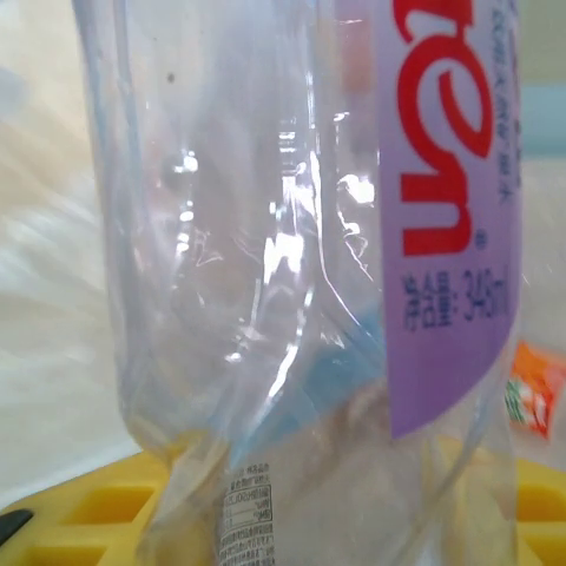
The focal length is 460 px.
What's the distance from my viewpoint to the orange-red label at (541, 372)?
30.9 centimetres

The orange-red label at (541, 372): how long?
5.5 centimetres

